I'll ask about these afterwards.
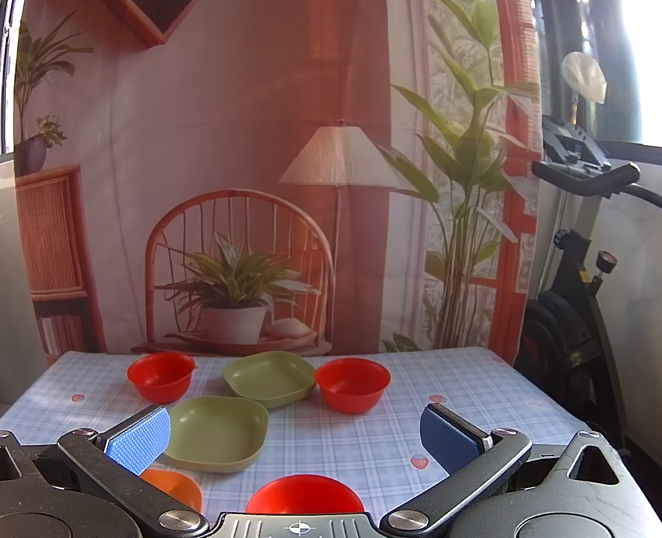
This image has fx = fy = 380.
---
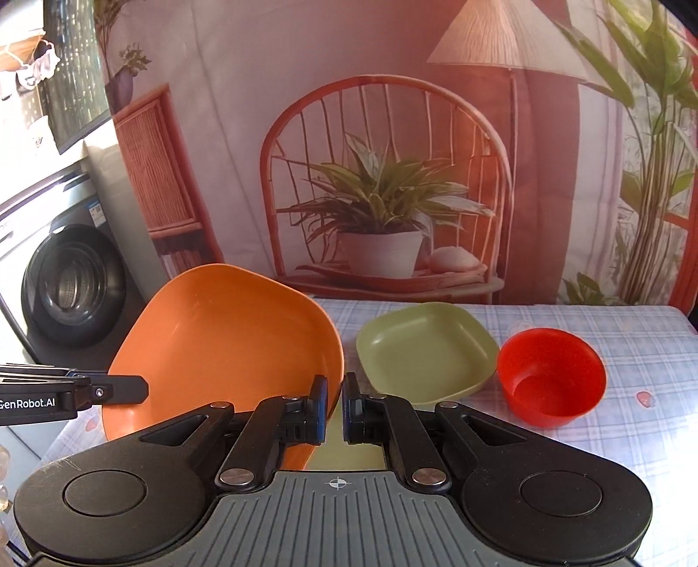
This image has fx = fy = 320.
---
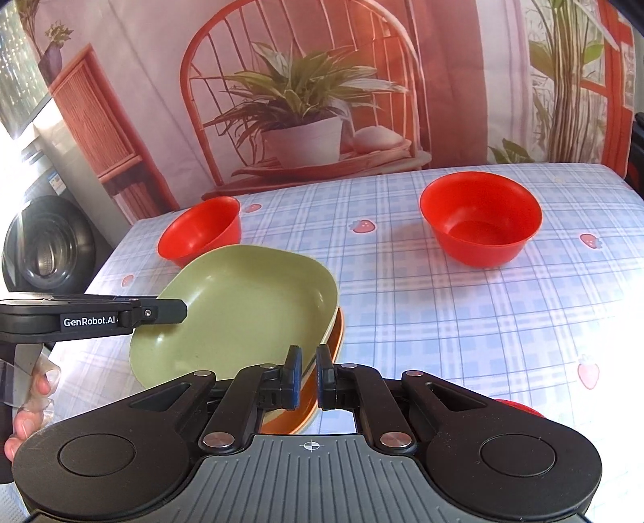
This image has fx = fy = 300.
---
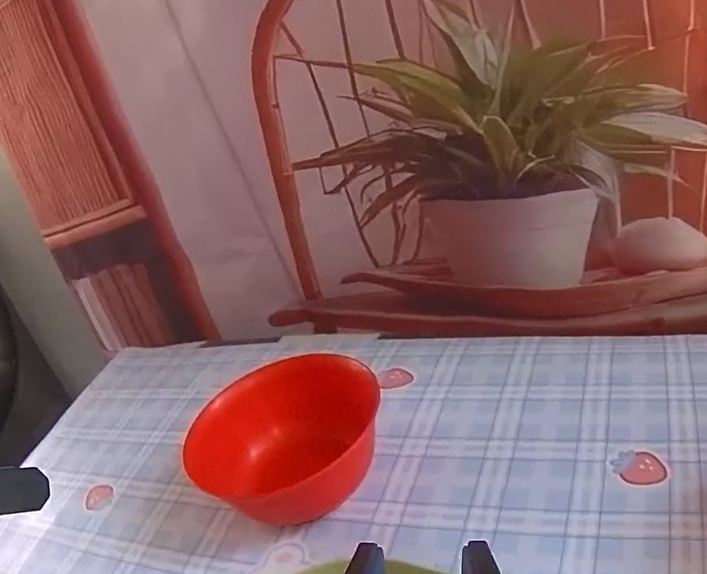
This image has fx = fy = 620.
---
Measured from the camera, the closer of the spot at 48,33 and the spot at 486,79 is the spot at 486,79.
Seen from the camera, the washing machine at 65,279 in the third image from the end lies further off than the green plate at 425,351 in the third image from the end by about 0.674 m.
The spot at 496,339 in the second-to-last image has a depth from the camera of 0.201 m.
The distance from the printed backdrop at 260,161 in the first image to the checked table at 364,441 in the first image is 0.554 m.
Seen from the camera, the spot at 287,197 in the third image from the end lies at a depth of 0.534 m.
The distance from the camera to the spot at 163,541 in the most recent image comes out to 0.352 m.
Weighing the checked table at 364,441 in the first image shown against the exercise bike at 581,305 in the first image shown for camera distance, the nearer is the checked table.
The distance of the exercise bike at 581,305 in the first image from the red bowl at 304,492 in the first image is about 0.818 m.
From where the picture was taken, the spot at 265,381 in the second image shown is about 0.168 m away.
